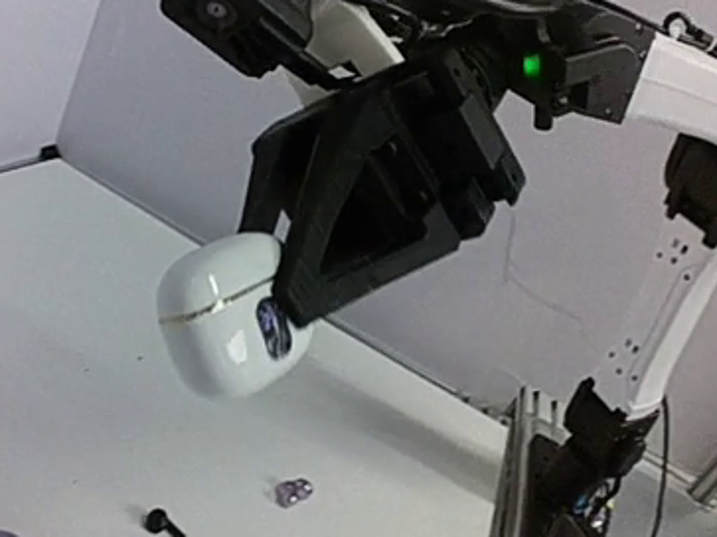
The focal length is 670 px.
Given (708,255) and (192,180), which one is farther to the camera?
(192,180)

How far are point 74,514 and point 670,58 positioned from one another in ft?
1.58

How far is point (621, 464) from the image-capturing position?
2.015 ft

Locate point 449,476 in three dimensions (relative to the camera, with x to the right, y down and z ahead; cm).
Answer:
(9.7, 21.4, 67.0)

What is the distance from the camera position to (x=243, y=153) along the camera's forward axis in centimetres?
85.0

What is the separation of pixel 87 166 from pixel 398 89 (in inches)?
31.50

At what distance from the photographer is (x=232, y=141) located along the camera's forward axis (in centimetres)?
84.8

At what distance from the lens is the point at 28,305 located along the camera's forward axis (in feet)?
1.93

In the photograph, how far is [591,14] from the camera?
0.31 m

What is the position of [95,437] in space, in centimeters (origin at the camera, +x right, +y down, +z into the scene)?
(-20.5, 13.7, 49.4)

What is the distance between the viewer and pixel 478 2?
0.890 ft

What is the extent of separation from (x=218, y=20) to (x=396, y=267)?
0.11 m

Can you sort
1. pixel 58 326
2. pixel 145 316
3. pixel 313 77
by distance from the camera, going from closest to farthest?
pixel 313 77, pixel 58 326, pixel 145 316

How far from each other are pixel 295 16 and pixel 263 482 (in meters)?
0.42

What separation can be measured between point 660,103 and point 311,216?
25.7cm

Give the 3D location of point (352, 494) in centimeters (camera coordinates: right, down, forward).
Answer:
(-0.2, 20.2, 58.0)

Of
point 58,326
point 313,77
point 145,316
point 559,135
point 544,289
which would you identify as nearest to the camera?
point 313,77

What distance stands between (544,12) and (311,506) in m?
0.43

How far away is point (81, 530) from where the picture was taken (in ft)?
1.36

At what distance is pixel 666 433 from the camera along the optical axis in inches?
32.90

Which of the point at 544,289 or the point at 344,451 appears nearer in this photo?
the point at 344,451

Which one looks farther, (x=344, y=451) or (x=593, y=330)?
(x=593, y=330)

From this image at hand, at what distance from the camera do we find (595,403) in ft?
2.01
